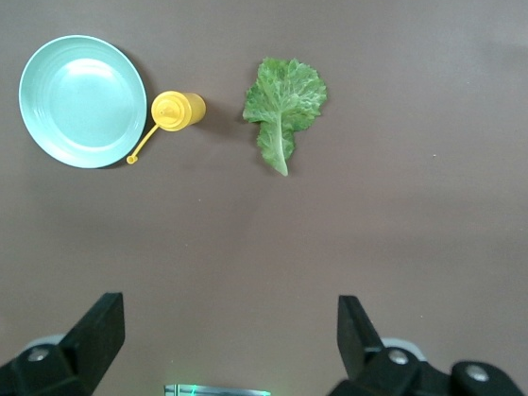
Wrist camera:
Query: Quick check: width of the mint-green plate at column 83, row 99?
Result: 198 mm
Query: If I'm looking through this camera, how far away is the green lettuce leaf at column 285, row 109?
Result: 547 mm
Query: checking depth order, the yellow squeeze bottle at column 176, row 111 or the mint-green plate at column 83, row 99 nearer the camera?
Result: the yellow squeeze bottle
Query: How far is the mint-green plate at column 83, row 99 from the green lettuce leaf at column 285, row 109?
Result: 318 mm
